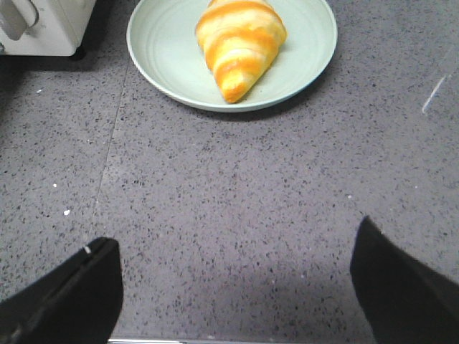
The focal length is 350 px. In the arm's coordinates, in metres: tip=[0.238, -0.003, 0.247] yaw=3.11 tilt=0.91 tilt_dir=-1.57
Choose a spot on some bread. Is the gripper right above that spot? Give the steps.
Bread: at (241, 35)
Going straight down, the gripper lands at: (244, 322)
Error right in the image ≈ 0.005 m
Error up in the image ≈ 0.219 m
Image right, in the arm's axes = (cos(yaw), sin(yaw)) = (cos(3.11), sin(3.11)) = (-1.000, 0.032)
Image up, in the arm's axes = (-sin(yaw), cos(yaw)) = (-0.032, -1.000)
Move = error right × image right + error up × image up = 0.005 × (-1.000, 0.032) + 0.219 × (-0.032, -1.000) = (-0.012, -0.219) m
New position = tip + move = (0.238, -0.003) + (-0.012, -0.219) = (0.226, -0.222) m
Length of the move = √((-0.012)² + (-0.219)²) = 0.219 m
Lined up (within 0.02 m)? 0.219 ≥ 0.02, so no
